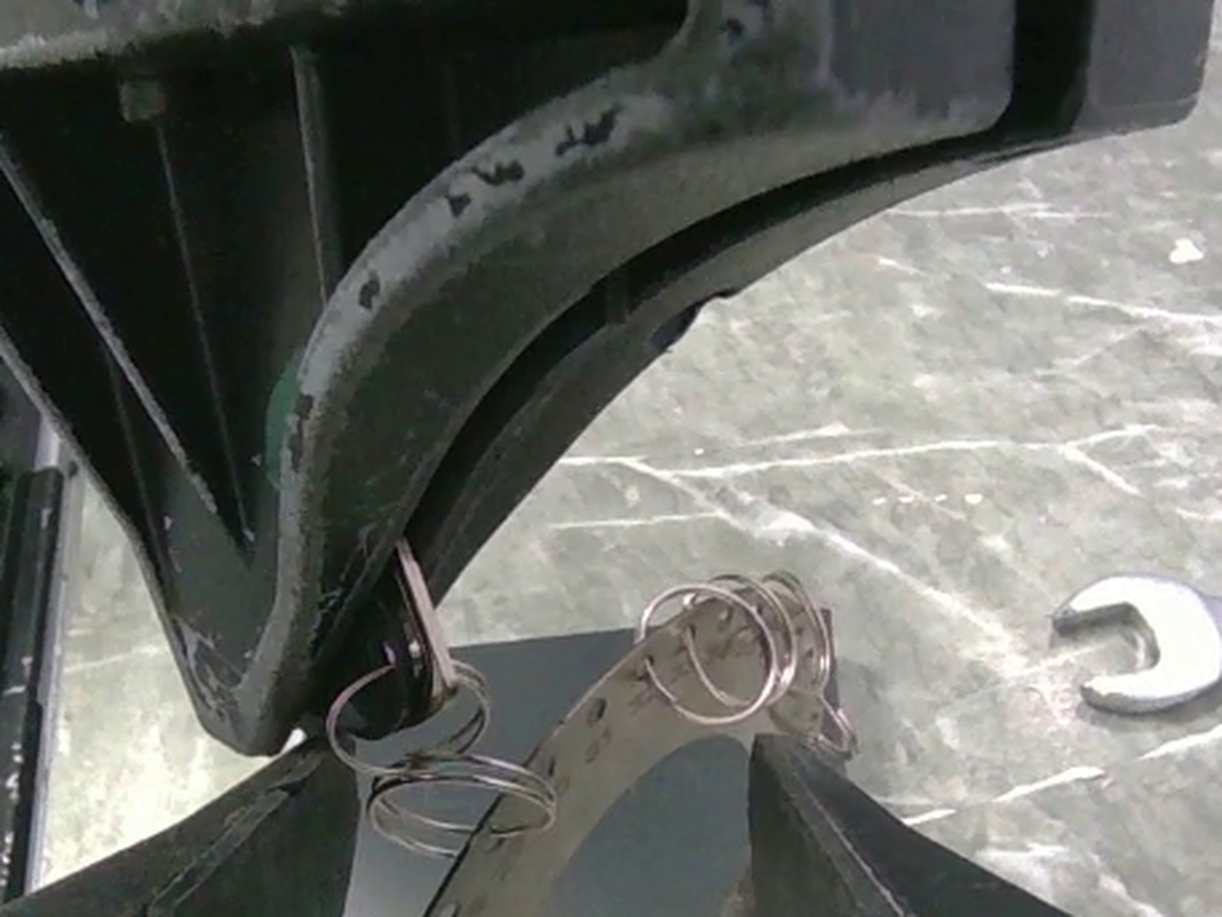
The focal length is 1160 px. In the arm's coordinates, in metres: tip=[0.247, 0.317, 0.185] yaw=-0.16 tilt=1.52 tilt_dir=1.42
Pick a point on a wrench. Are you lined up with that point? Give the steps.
Wrench: pixel (1217, 637)
Where the gripper would land if it went straight down: (553, 763)
Gap right in the image ≈ 0.147 m
Gap up in the image ≈ 0.115 m
Image right, in the arm's axes = (cos(yaw), sin(yaw)) = (cos(-0.16), sin(-0.16)) = (0.987, -0.159)
Image up, in the arm's axes = (-sin(yaw), cos(yaw)) = (0.159, 0.987)
Move = gap right * image right + gap up * image up = 0.147 * (0.987, -0.159) + 0.115 * (0.159, 0.987) = (0.163, 0.090) m
Target = tip + move = (0.247, 0.317) + (0.163, 0.090) = (0.410, 0.407) m
Length of the move = sqrt(0.163^2 + 0.090^2) = 0.186 m
Lined up (within 0.02 m)? 0.186 >= 0.02, so no
